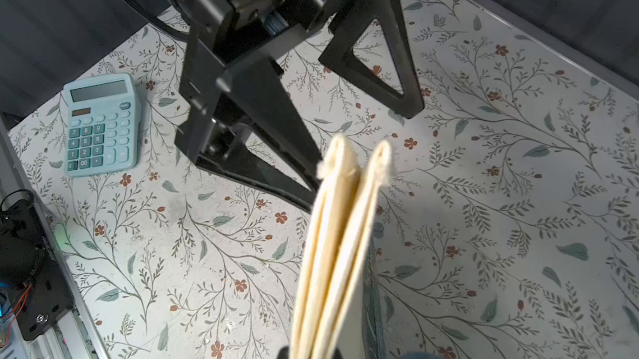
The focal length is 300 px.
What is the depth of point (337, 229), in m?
0.078
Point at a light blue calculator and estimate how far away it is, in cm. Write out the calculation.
Location: (105, 114)
Endpoints: (100, 75), (104, 173)
Size in pixels = sqrt((104 - 100)^2 + (173 - 75)^2) = 98 px
True size ≈ 14.8 cm
Depth = focal length * true size / size in pixels = 300 * 14.8 / 98 = 45.3 cm
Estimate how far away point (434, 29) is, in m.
0.467
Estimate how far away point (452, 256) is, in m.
0.362
